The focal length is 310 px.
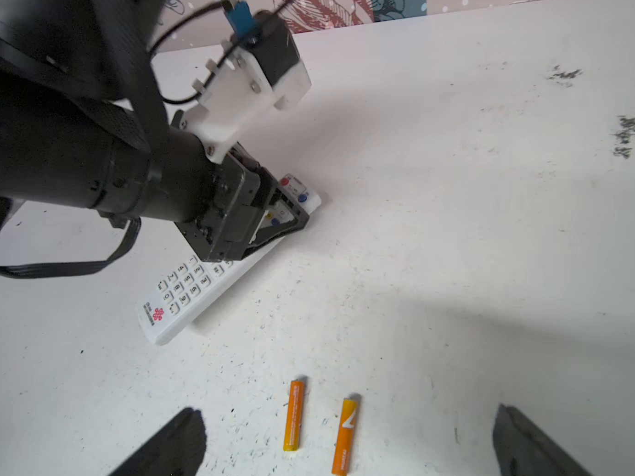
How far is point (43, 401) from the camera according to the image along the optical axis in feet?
1.101

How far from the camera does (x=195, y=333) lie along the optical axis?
0.306m

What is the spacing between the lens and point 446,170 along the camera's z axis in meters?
0.293

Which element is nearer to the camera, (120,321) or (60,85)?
(60,85)

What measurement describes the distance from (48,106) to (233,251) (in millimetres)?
115

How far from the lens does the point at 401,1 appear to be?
0.477m

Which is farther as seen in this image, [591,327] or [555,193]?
[555,193]

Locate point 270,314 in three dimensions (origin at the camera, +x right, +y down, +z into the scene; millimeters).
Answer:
(-41, 65, 285)

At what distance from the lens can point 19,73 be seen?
0.134 metres

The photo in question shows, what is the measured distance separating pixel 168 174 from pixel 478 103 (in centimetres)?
30.7

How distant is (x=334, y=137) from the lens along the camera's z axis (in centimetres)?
37.9

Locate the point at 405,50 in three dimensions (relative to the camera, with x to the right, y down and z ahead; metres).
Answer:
(0.121, -0.238, 0.415)

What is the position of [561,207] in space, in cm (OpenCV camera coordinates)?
(19.9, -2.3, 23.2)

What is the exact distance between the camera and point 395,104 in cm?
36.7

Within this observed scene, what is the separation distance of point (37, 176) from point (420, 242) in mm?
245

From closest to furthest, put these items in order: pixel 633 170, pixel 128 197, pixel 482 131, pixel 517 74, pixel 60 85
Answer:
pixel 60 85
pixel 128 197
pixel 633 170
pixel 482 131
pixel 517 74

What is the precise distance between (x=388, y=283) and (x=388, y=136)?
17.0cm

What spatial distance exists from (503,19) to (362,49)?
18.7 cm

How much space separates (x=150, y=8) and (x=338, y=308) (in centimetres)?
21.0

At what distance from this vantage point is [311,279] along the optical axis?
11.30 inches

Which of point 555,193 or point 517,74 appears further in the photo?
point 517,74

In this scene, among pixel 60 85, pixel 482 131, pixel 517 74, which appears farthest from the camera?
pixel 517 74

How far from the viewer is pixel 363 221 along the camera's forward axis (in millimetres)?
298
